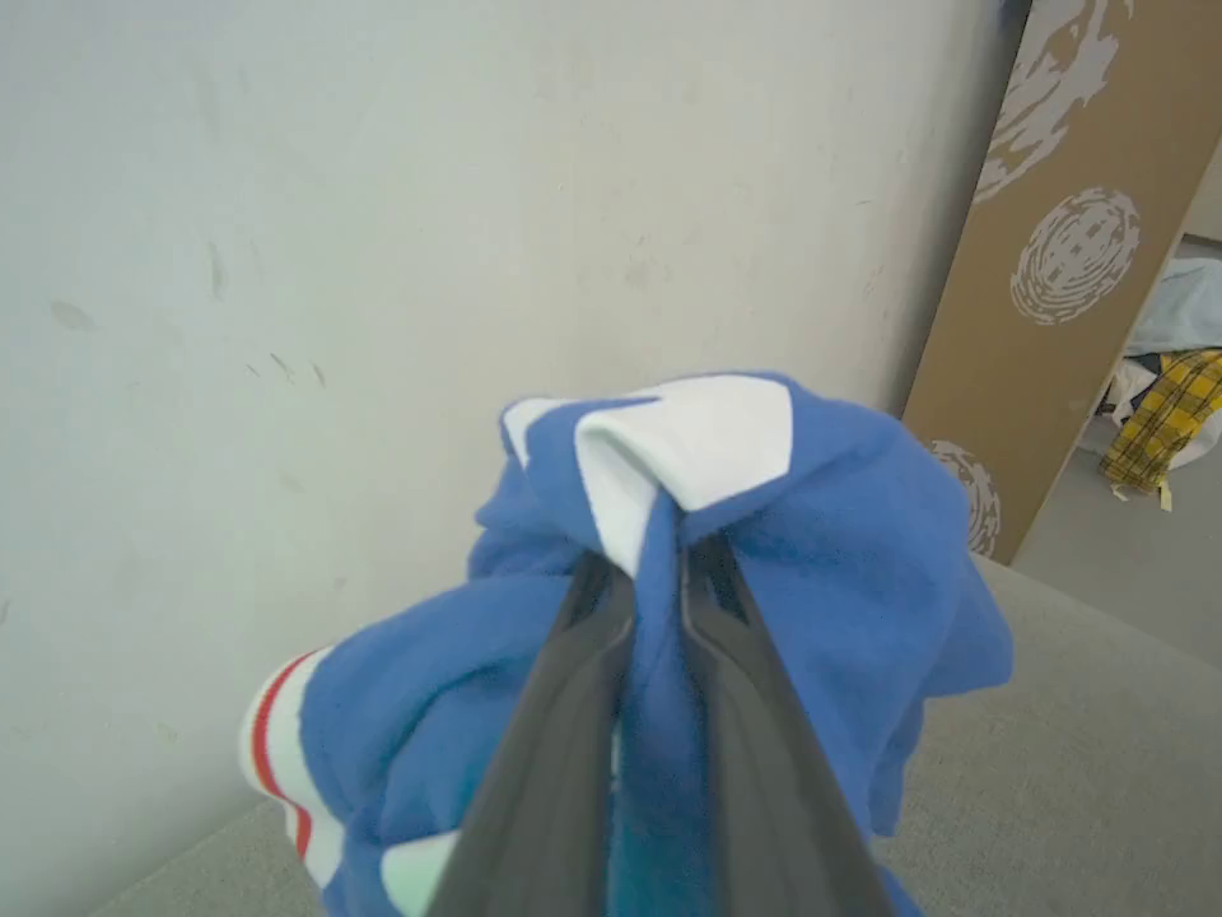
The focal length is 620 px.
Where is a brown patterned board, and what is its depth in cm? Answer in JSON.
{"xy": [1078, 255], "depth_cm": 78.9}
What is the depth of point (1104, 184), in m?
0.740
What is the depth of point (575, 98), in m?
0.390
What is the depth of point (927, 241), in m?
0.886
